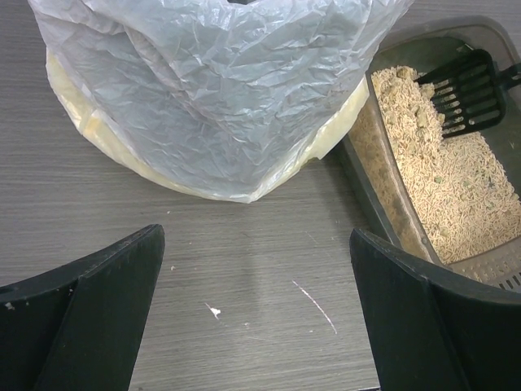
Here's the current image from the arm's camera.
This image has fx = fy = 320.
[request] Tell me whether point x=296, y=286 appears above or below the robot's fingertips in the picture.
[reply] In the picture, point x=296, y=286 is below the robot's fingertips.
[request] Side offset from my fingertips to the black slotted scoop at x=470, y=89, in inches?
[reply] Best guess: 10.8 inches right.
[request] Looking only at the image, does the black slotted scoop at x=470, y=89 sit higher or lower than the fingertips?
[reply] In the image, the black slotted scoop at x=470, y=89 appears higher than the fingertips.
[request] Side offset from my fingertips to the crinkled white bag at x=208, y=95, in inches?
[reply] Best guess: 0.9 inches left.
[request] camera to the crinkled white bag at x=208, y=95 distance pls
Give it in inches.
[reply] Estimated at 6.3 inches.
